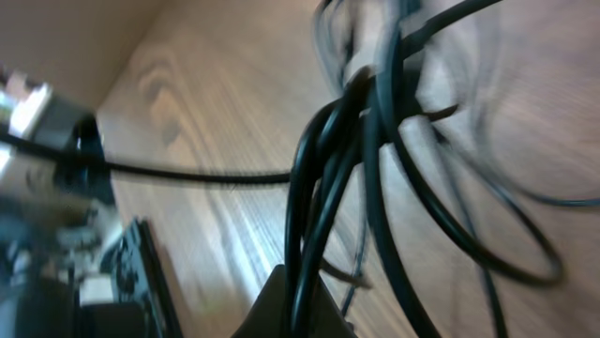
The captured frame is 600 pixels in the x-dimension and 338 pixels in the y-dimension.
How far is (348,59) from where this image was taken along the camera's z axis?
29.8 centimetres

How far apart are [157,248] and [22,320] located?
0.169 meters

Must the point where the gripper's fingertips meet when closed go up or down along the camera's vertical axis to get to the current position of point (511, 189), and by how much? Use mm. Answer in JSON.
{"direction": "up", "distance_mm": 22}

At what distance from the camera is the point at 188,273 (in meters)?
0.349

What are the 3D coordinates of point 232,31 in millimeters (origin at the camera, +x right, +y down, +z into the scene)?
(-92, -197, 436)

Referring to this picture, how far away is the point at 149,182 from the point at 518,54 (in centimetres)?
46.2

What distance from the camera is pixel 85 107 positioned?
66.2 cm

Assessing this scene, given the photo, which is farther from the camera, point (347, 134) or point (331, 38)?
point (331, 38)

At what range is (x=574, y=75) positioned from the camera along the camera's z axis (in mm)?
189

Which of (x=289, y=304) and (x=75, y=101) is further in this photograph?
(x=75, y=101)

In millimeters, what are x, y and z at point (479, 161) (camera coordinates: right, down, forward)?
(125, -4, 207)

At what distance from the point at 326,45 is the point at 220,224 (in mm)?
226

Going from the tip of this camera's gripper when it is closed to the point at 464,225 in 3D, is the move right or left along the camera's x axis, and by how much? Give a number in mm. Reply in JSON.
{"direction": "right", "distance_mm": 112}

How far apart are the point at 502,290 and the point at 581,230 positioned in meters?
0.054

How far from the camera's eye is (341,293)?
238 mm

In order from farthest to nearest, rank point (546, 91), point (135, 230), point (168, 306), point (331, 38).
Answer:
point (135, 230) → point (168, 306) → point (331, 38) → point (546, 91)

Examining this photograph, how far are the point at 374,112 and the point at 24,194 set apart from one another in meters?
2.654

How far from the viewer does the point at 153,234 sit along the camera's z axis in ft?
1.357

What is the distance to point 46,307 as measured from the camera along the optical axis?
0.253 meters

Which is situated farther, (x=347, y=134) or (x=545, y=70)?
(x=545, y=70)

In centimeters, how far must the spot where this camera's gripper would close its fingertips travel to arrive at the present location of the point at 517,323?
15.9

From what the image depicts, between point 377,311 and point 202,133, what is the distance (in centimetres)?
30.6

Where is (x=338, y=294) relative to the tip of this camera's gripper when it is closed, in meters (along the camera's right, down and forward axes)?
(0.033, 0.064, 0.145)

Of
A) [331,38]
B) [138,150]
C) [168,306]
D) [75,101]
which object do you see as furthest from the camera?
[75,101]

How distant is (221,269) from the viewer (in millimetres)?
321

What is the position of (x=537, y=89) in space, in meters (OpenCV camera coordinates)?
(0.159, -0.052, 0.199)

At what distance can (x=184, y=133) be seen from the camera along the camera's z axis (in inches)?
17.15
